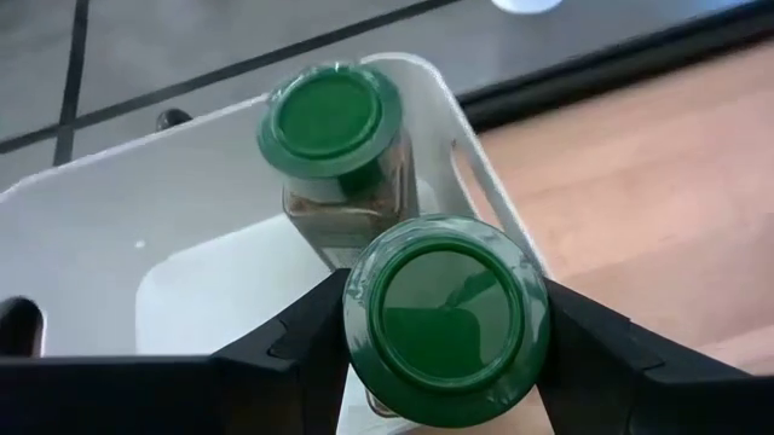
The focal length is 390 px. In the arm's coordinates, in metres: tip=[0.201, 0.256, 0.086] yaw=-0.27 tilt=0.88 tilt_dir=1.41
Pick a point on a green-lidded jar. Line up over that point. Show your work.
Green-lidded jar: pixel (446, 317)
Where the gripper would land: (426, 289)
Offset right in the image ≈ 0.005 m
Offset up in the image ≈ -0.014 m
Image right, in the arm's axes = (cos(yaw), sin(yaw)) = (cos(-0.27), sin(-0.27)) = (0.964, -0.267)
Image up, in the arm's axes = (-sin(yaw), cos(yaw)) = (0.267, 0.964)
Move = offset right × image right + offset up × image up = 0.005 × (0.964, -0.267) + (-0.014) × (0.267, 0.964) = (0.001, -0.015) m
Goal = tip + move = (0.201, 0.256) + (0.001, -0.015) = (0.202, 0.241) m
Length of the move = √(0.001² + (-0.015)²) = 0.015 m
Lined up before moving (within 0.02 m)? 0.015 < 0.02, so yes
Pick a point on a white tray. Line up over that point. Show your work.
White tray: pixel (183, 218)
Where the gripper would land: (426, 289)
Offset right in the image ≈ -0.129 m
Offset up in the image ≈ 0.067 m
Image right, in the arm's axes = (cos(yaw), sin(yaw)) = (cos(-0.27), sin(-0.27)) = (0.964, -0.267)
Image up, in the arm's axes = (-sin(yaw), cos(yaw)) = (0.267, 0.964)
Move = offset right × image right + offset up × image up = -0.129 × (0.964, -0.267) + 0.067 × (0.267, 0.964) = (-0.106, 0.099) m
Goal = tip + move = (0.201, 0.256) + (-0.106, 0.099) = (0.095, 0.355) m
Length of the move = √((-0.106)² + 0.099²) = 0.145 m
Lined up before moving (within 0.02 m)? 0.145 ≥ 0.02, so no
